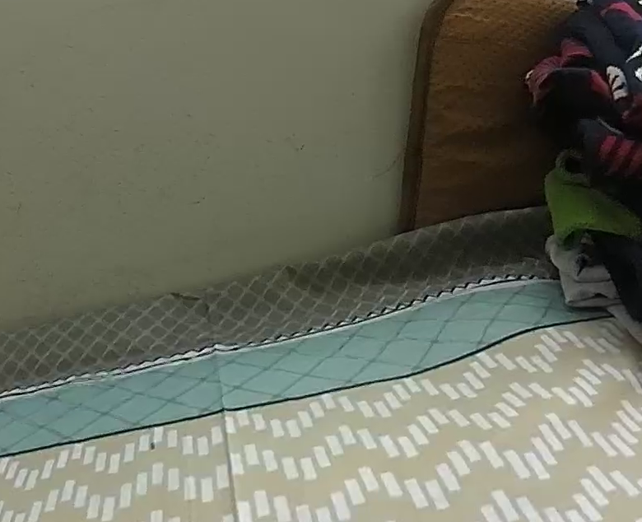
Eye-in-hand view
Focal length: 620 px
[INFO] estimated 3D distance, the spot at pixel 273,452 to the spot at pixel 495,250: 24.4 centimetres.
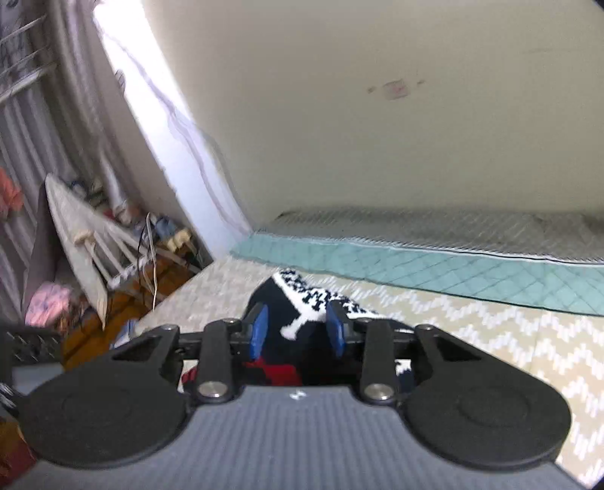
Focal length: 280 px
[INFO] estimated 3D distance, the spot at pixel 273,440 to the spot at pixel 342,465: 1.4 centimetres.
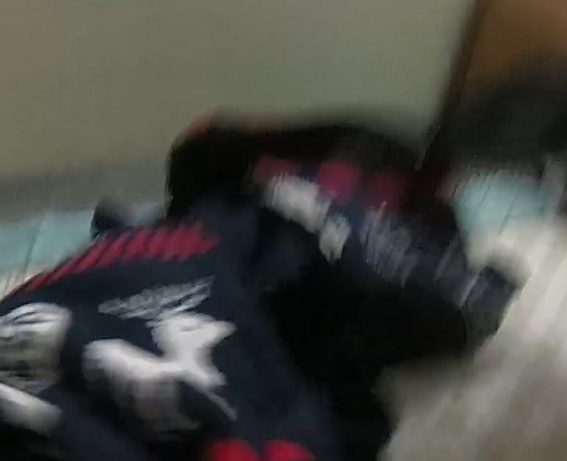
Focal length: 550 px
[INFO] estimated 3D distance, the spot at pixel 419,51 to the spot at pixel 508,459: 42.5 centimetres.
